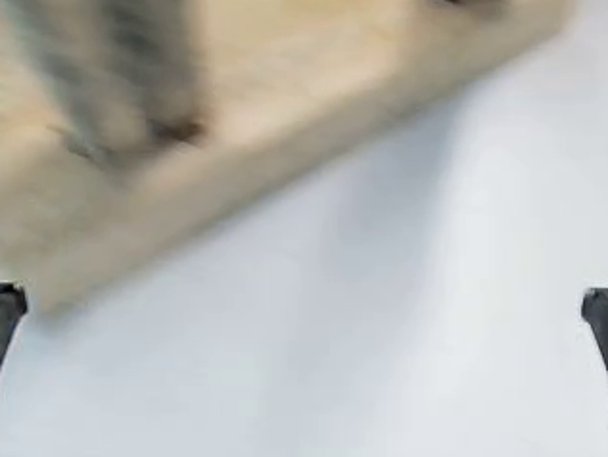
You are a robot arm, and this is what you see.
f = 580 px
point 152,120-to-point 231,87 depth gap (centimetres) ... 2.4
point 549,2 depth (centimetres) ... 22.9
point 108,313 observed depth (centimetres) ... 14.7
